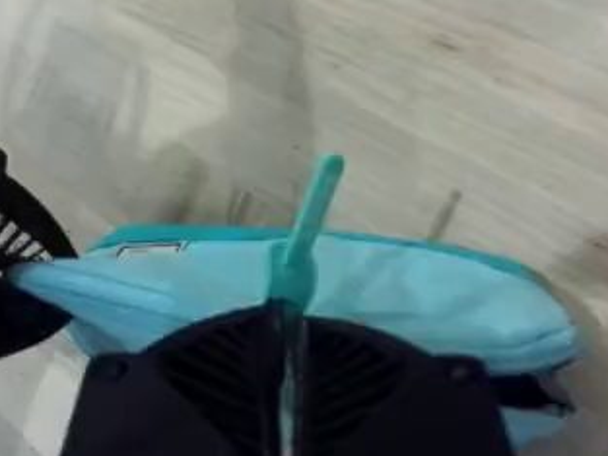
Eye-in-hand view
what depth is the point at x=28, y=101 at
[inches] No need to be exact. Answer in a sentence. The depth of the point at x=28, y=101 is 16 in.
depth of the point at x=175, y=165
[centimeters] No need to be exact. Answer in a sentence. The point at x=175, y=165 lies at roughly 36 cm from the camera.
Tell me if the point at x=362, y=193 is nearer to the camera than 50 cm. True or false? true
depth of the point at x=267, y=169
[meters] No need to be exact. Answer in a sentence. The point at x=267, y=169 lies at roughly 0.34 m from the camera.
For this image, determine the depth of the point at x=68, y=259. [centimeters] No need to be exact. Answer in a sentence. The point at x=68, y=259 appears at a camera distance of 30 cm.
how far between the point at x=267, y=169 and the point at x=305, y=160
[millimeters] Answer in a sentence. The segment joining the point at x=267, y=169 and the point at x=305, y=160 has a length of 20 mm.
